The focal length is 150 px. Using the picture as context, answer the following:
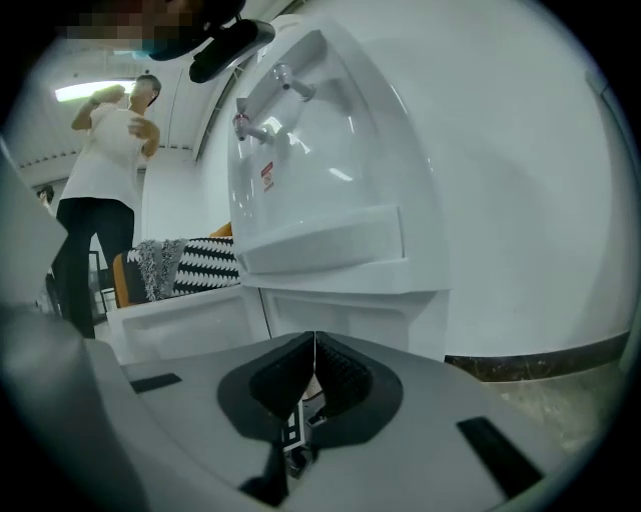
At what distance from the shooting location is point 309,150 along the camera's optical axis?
15.8cm

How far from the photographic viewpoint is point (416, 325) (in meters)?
0.119

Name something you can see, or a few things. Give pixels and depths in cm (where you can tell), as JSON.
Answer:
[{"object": "person", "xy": [101, 199]}, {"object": "white dispenser", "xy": [322, 180], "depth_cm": 15.2}]

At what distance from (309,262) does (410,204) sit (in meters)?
0.081

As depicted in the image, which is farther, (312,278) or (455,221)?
(312,278)

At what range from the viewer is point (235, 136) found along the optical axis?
23.8 centimetres

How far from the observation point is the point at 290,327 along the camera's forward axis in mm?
252

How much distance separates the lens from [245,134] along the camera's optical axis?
0.185m

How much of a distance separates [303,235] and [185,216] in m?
2.962

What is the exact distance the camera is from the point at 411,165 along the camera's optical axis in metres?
0.077

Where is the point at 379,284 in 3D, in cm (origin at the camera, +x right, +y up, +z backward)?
(3.9, -1.9, -9.5)

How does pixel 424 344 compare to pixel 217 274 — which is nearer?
pixel 424 344

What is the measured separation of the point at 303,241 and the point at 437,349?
0.156 meters

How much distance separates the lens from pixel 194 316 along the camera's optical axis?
0.678ft

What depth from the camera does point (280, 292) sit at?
0.239 m

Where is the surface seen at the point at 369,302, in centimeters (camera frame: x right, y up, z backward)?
(5.1, -4.8, -14.7)

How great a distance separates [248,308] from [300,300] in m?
0.115

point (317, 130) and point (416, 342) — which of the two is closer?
point (416, 342)
